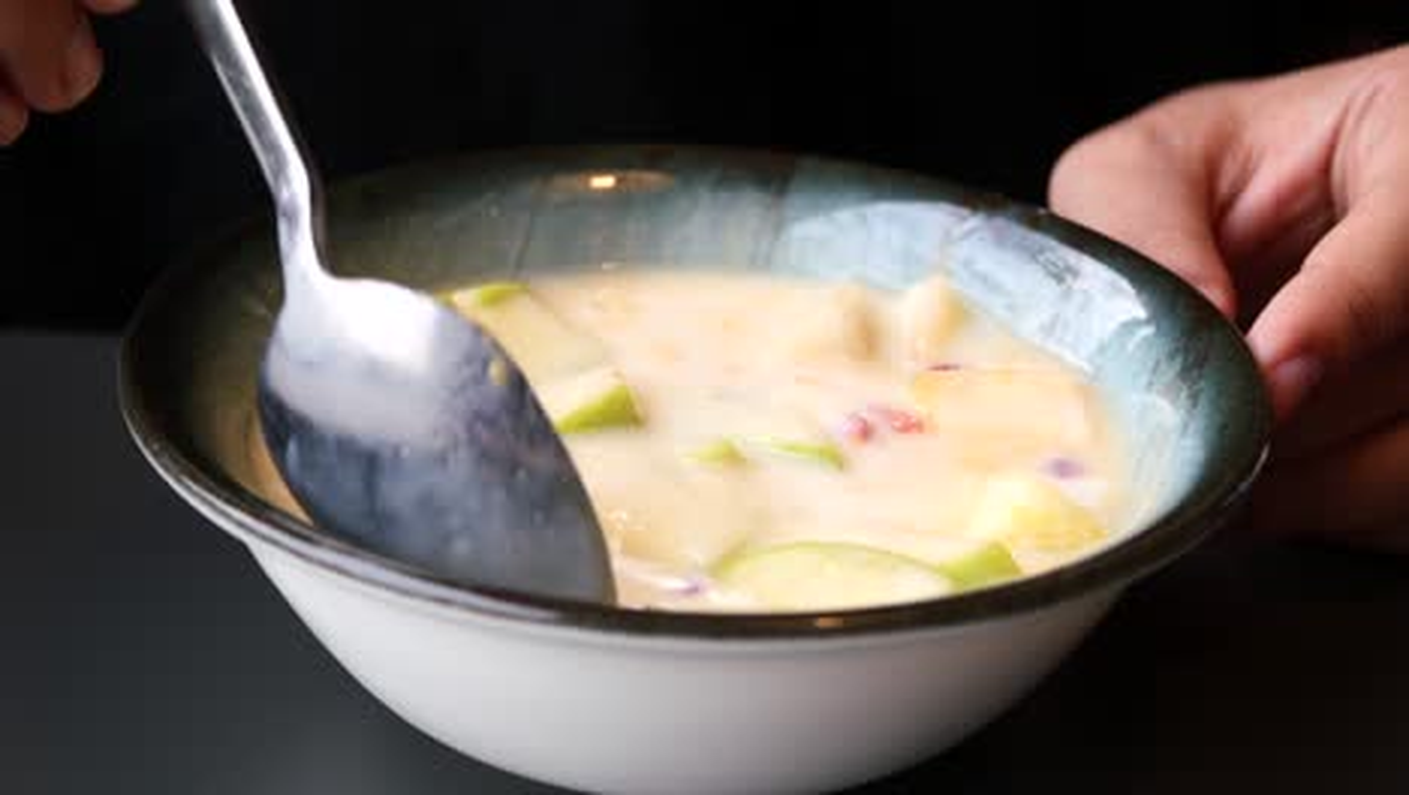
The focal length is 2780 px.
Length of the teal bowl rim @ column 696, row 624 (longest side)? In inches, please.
around 6.5 in
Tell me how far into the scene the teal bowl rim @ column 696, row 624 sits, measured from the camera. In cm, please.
Close to 39.0 cm.
